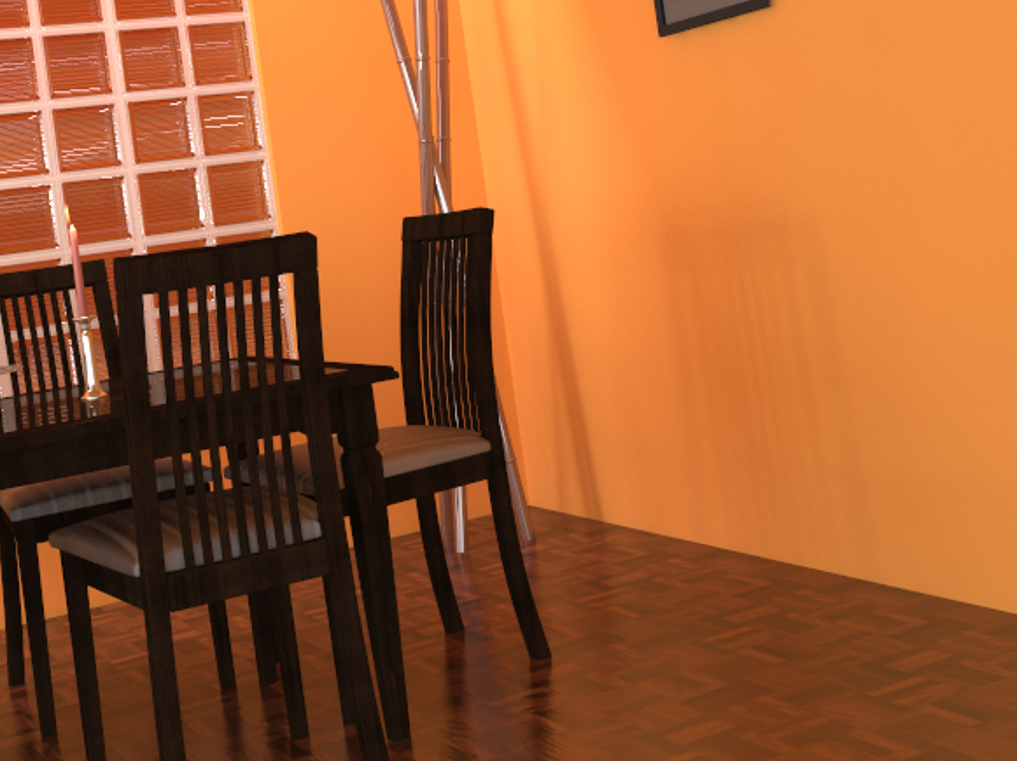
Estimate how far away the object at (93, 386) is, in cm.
257.7
